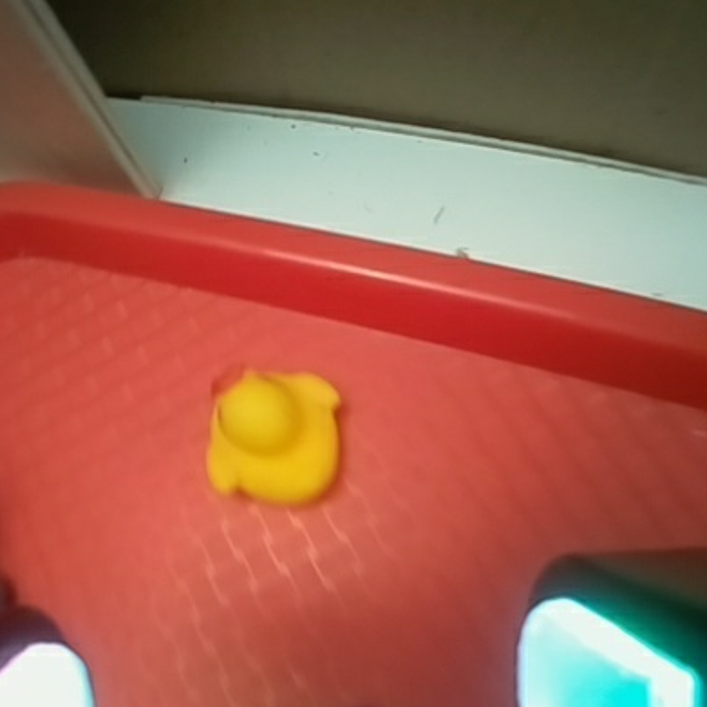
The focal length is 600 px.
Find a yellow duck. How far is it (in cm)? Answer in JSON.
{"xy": [273, 451], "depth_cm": 13.5}
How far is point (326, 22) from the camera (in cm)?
15.5
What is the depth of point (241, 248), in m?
0.153
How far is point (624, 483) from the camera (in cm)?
14.2
